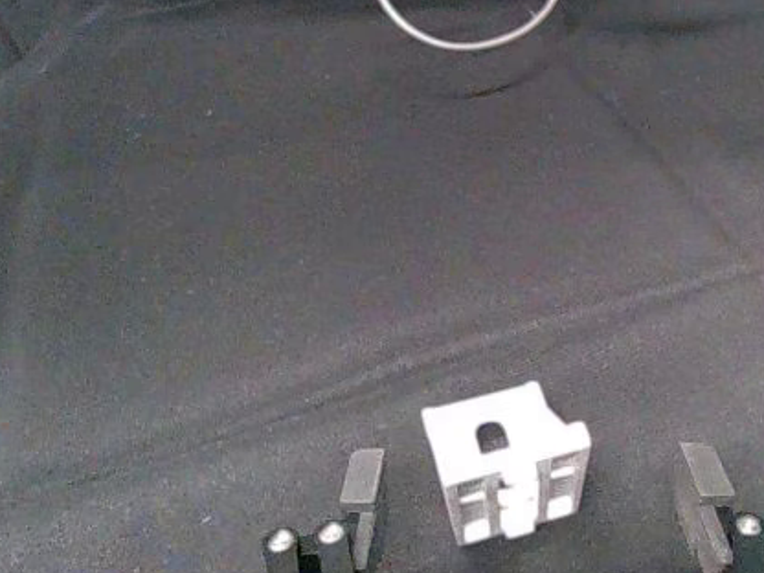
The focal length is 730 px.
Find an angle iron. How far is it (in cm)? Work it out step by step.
Location: (507, 472)
Edges: (439, 481), (590, 442)
Size in the image = √((590 - 439)² + (481 - 442)²) = 156 px
True size ≈ 3.6 cm
Distance from the camera = focal length × true size / size in the image = 730 × 3.6 / 156 = 16.8 cm
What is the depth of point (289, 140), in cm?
30.8
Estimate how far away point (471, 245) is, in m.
0.263
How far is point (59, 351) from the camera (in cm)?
23.9
